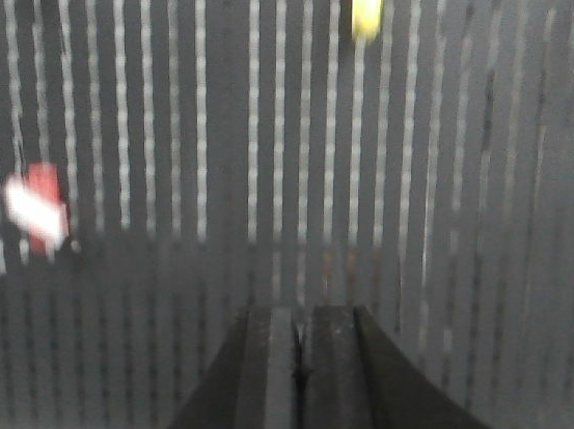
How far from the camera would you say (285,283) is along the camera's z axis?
33.5 cm

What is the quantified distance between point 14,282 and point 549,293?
34.7cm

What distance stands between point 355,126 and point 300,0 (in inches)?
3.26

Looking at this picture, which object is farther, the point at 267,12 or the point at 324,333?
the point at 267,12

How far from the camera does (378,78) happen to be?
31.3 cm

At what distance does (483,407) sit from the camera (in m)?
0.34

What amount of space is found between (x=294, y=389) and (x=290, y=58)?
0.26 metres

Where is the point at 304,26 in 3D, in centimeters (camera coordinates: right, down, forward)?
(1.1, -11.5, 31.0)

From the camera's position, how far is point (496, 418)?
343mm

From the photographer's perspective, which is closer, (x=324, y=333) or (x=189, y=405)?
(x=189, y=405)

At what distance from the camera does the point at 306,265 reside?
0.33m

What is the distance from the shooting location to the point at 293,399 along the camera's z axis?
83 mm

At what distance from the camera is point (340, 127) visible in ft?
1.04

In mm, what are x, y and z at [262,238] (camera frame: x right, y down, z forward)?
(-16, 16, 331)

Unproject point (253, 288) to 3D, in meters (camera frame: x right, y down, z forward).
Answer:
(-0.022, 0.049, 0.336)

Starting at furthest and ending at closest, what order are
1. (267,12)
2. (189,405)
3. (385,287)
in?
(385,287) > (267,12) > (189,405)

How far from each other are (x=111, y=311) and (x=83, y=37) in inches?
6.86

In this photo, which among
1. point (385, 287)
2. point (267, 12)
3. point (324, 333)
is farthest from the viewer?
point (385, 287)

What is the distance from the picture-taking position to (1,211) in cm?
33.3

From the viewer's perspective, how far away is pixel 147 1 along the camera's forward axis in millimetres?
312

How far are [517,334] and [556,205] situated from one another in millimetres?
87

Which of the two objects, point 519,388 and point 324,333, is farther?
point 519,388
